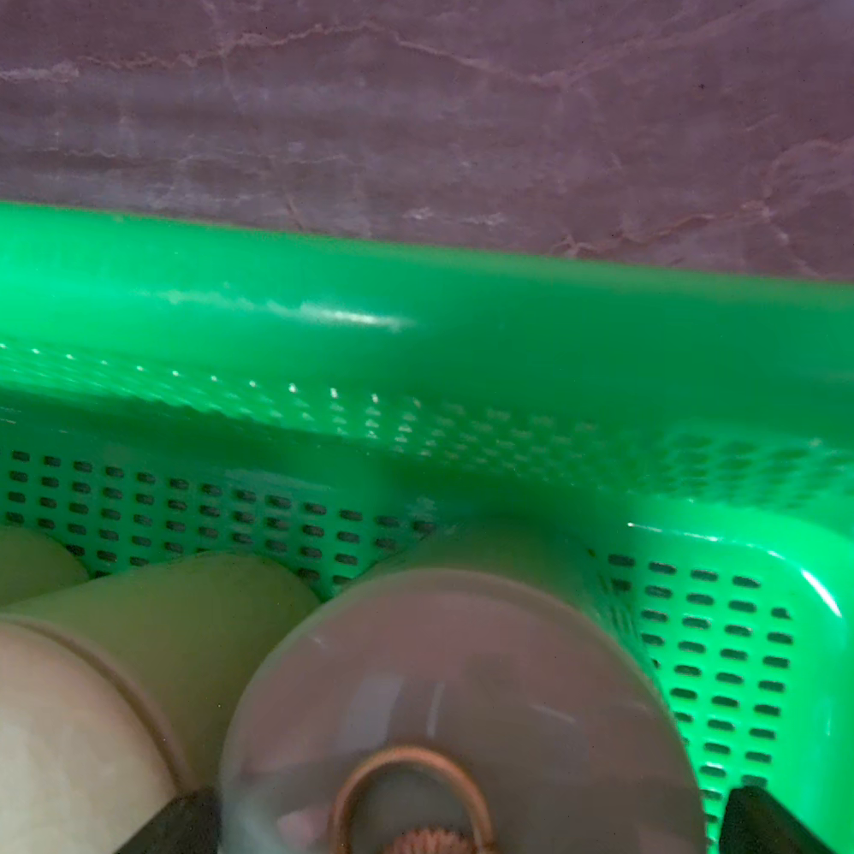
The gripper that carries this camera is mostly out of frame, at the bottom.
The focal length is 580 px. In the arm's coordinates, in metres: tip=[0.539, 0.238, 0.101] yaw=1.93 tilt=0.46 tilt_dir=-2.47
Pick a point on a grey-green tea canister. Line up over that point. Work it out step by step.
Grey-green tea canister: at (450, 697)
Where the gripper would land: (465, 829)
Gap right in the image ≈ -0.001 m
Gap up in the image ≈ 0.025 m
Image right, in the arm's axes = (cos(yaw), sin(yaw)) = (cos(1.93), sin(1.93)) = (-0.352, 0.936)
Image up, in the arm's axes = (-sin(yaw), cos(yaw)) = (-0.936, -0.352)
Move = gap right × image right + gap up × image up = -0.001 × (-0.352, 0.936) + 0.025 × (-0.936, -0.352) = (-0.023, -0.010) m
Target = tip + move = (0.539, 0.238) + (-0.023, -0.010) = (0.516, 0.228) m
Length of the move = √((-0.023)² + (-0.010)²) = 0.025 m
Lined up already (within 0.02 m)? 0.025 ≥ 0.02, so no
